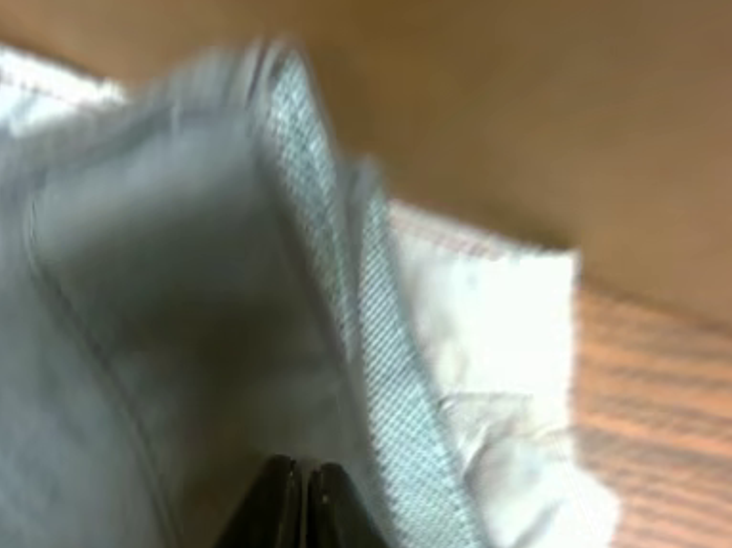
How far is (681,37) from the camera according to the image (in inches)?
4.01

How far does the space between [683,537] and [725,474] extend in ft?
0.079

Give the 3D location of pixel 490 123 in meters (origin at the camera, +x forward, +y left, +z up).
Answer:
(0.141, -0.027, 0.034)

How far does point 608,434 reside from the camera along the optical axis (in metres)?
0.202

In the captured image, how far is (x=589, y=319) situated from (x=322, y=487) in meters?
0.154

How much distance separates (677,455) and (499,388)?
65 millimetres

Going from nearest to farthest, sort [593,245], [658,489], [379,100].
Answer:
[379,100]
[593,245]
[658,489]

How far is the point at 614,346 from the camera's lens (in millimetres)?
212

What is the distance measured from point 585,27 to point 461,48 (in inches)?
0.95

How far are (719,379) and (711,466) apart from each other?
0.093ft

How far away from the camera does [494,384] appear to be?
0.601 feet

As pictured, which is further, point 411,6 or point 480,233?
point 480,233

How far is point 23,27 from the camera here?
0.172 meters

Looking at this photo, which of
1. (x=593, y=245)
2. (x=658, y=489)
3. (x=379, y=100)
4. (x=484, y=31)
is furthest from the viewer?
(x=658, y=489)

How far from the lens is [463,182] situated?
16.9cm

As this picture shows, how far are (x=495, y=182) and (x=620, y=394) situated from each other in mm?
89

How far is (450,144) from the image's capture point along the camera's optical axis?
155 mm

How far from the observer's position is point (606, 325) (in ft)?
0.698

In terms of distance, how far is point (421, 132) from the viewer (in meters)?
0.155

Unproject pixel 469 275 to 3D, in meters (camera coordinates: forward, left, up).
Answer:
(0.188, -0.030, -0.001)

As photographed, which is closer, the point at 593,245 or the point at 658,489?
the point at 593,245

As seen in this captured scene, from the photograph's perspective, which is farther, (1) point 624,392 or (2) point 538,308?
(1) point 624,392

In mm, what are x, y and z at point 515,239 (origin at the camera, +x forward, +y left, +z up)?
(191, -44, 10)
